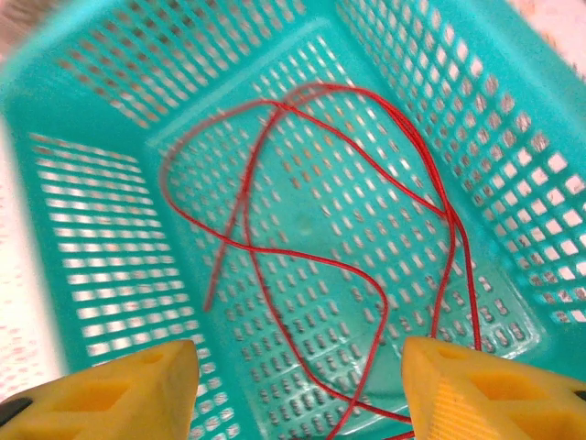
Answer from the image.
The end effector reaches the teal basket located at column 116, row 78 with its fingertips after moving thirteen centimetres left, six centimetres up and twenty-two centimetres forward.
